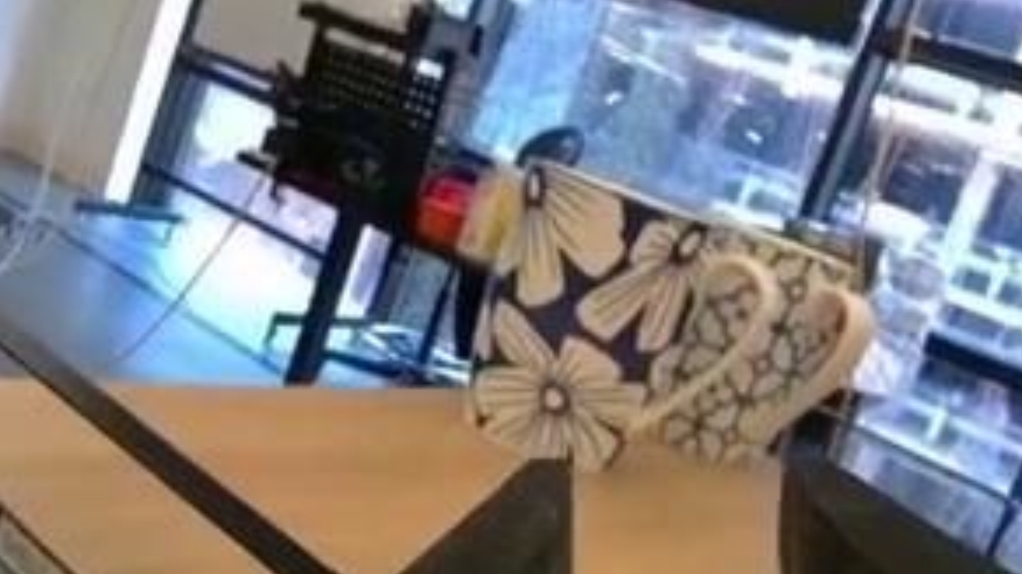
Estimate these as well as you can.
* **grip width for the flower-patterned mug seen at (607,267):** 9.9 centimeters
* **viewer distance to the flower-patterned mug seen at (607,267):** 41.2 centimeters
